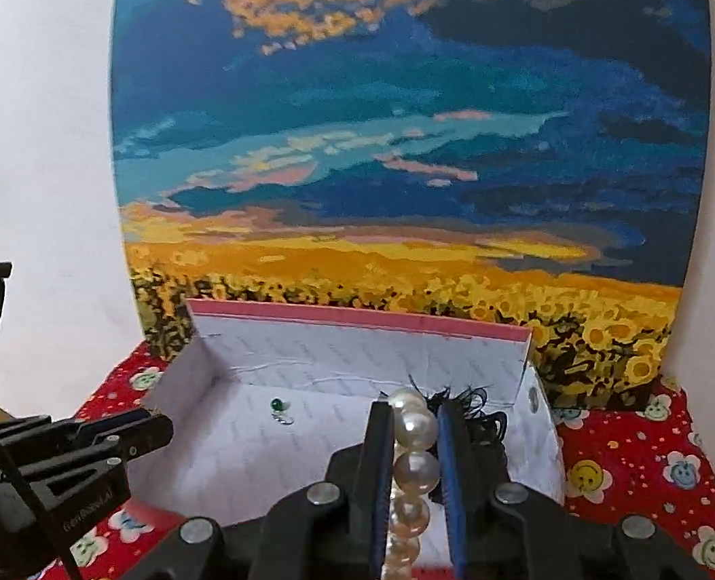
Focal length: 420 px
camera depth of the sunflower-field painting seen at (411, 144) ... 26.2 centimeters
the spot at pixel (624, 9) z-depth ... 18.4 centimeters
depth at the red smiley-flower cloth seen at (635, 469) ... 23.3 centimeters
the spot at pixel (151, 418) depth value ... 20.5 centimeters
the spot at pixel (445, 322) distance to camera ... 27.7 centimeters
the spot at pixel (273, 374) camera distance ... 35.2 centimeters
